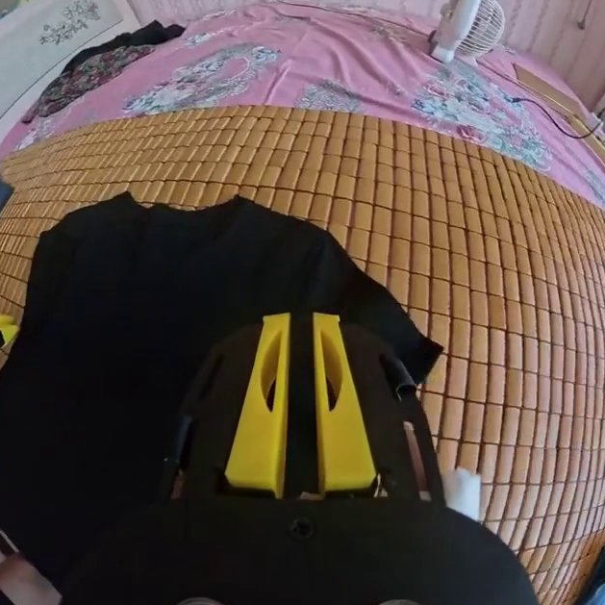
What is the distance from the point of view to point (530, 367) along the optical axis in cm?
21.8

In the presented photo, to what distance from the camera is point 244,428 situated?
6.7 cm

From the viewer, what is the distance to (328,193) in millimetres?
301

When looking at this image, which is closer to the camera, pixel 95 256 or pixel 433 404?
pixel 433 404

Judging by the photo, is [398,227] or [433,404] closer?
[433,404]

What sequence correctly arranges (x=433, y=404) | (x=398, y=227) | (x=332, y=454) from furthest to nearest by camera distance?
1. (x=398, y=227)
2. (x=433, y=404)
3. (x=332, y=454)

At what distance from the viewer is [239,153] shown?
33.6 cm

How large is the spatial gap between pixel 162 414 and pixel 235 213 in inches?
8.78

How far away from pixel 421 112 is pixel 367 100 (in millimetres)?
94

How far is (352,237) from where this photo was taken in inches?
10.99

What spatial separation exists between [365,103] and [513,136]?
0.945 ft

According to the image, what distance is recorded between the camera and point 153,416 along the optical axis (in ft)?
0.718

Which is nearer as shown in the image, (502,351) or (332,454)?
(332,454)

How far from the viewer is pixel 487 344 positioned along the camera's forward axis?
231mm

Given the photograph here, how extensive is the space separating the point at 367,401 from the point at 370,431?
0.033 feet

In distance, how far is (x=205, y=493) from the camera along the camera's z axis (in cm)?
5.1

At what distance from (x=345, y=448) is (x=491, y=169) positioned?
44.0cm

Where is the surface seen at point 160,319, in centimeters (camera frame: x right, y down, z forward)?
(-14.5, 1.7, 25.4)

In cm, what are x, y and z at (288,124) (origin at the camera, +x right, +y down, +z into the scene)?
(-2.2, -26.7, 35.8)

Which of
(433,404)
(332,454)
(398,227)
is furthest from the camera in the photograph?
(398,227)

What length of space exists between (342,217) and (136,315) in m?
0.247

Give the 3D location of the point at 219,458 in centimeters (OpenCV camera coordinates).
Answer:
(-2.1, 3.9, 6.0)

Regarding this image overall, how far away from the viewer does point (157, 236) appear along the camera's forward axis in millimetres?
288
